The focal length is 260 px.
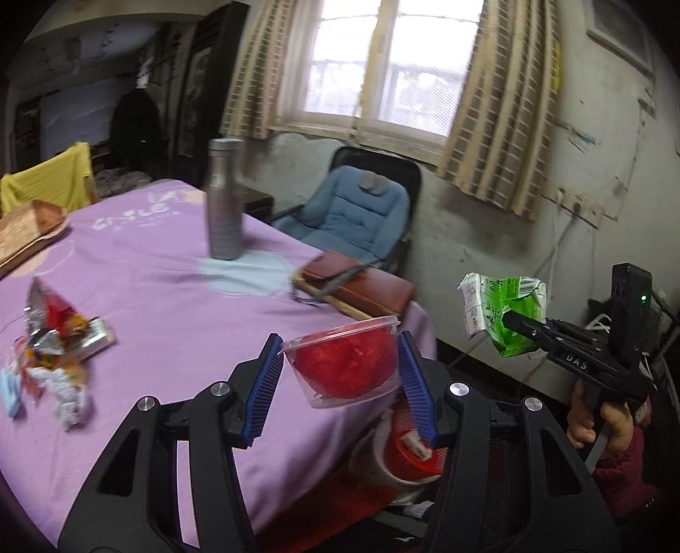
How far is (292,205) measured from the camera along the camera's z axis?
59.38 inches

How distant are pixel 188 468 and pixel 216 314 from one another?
8.33 inches

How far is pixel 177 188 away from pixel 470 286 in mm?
866

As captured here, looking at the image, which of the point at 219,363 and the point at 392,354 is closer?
the point at 392,354

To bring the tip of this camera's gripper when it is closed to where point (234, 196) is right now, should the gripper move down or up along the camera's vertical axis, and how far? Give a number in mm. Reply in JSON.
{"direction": "up", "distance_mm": 161}

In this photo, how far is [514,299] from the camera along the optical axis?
0.23m

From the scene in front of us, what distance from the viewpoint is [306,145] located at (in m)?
1.29

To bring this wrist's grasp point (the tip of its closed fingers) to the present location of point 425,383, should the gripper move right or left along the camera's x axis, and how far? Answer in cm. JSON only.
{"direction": "right", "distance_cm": 2.9}

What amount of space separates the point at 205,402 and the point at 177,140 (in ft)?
7.84

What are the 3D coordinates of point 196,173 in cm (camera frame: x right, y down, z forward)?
(-106.5, -73.0, 162.9)

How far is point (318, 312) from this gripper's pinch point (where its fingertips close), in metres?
0.23

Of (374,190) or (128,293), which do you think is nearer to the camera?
(128,293)

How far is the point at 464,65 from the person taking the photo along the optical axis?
753 millimetres

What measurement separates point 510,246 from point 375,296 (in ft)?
2.84

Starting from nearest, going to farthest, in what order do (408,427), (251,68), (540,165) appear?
(408,427) < (540,165) < (251,68)

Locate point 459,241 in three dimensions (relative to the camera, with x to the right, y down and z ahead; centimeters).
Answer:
(50.5, -13.2, 103.0)

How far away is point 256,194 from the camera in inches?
62.06

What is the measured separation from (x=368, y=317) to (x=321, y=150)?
1.15 m

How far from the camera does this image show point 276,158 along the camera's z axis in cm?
144.2

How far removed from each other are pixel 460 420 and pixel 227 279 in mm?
393

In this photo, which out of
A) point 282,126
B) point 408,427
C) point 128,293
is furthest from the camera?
point 282,126

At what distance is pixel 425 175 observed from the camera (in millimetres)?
1008

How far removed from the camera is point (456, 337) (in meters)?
1.20

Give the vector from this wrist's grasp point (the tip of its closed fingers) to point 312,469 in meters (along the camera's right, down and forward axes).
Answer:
(-0.027, 0.152, 0.065)

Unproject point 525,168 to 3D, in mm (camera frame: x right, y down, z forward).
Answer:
(616, -345, 660)

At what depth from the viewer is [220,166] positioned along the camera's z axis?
14.35 inches

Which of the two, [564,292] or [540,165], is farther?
[564,292]
